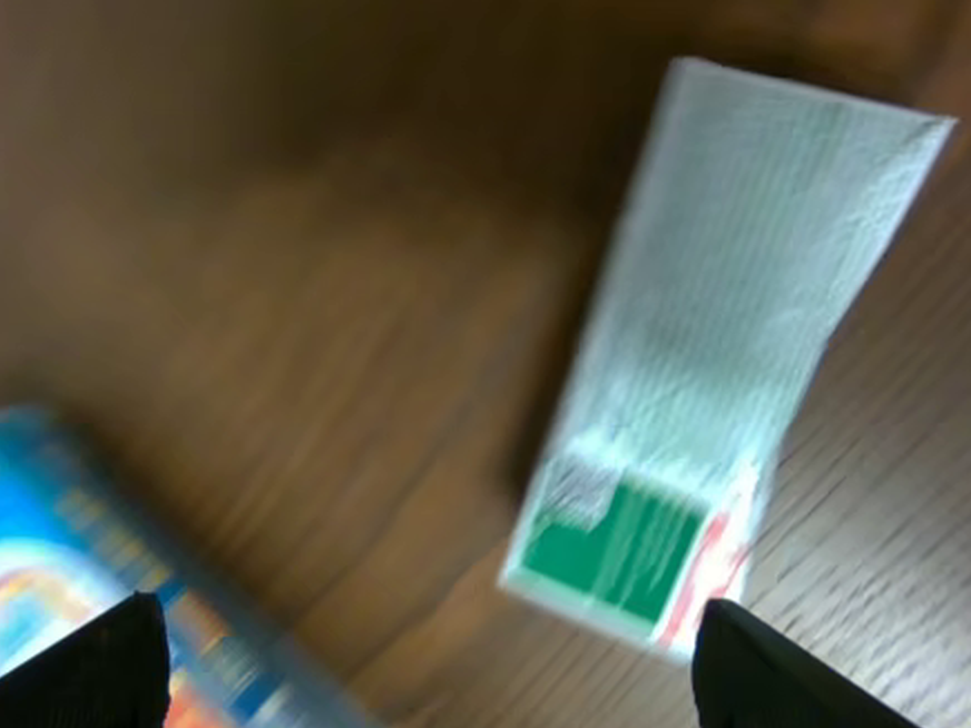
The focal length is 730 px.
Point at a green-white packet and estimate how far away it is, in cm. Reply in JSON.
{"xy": [785, 163], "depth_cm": 13.6}
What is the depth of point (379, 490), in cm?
20.9
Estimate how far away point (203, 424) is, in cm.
22.4
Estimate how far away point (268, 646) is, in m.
0.22
